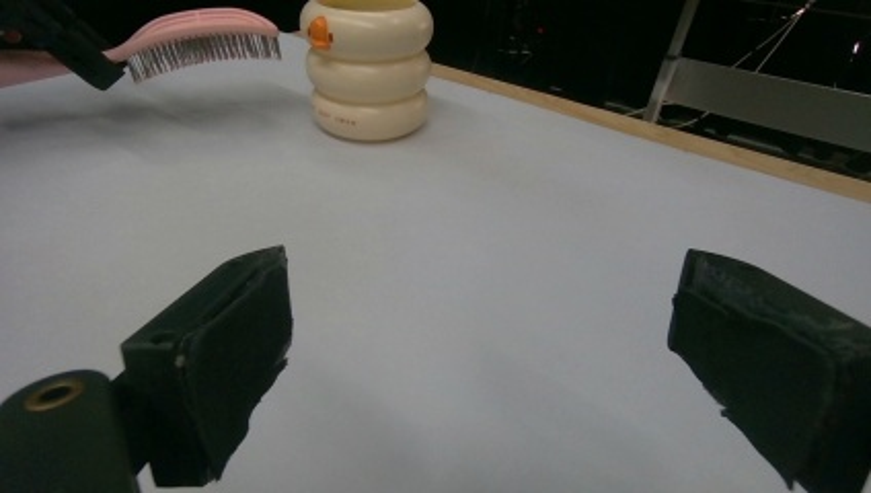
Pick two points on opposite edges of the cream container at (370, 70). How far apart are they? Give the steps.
Real span: about 9.6 cm
Edge pixels: (307, 70), (430, 70)
Apparent span = 430 - 307 = 123 px
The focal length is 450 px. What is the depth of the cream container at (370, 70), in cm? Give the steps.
Distance = focal length * real span / apparent span = 450 * 9.6 / 123 = 35.1 cm
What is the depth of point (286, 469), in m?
0.163
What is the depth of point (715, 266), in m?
0.079
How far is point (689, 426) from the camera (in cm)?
18.4
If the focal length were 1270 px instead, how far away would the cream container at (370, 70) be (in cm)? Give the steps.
Distance = focal length * real span / apparent span = 1270 * 9.6 / 123 = 99.1 cm
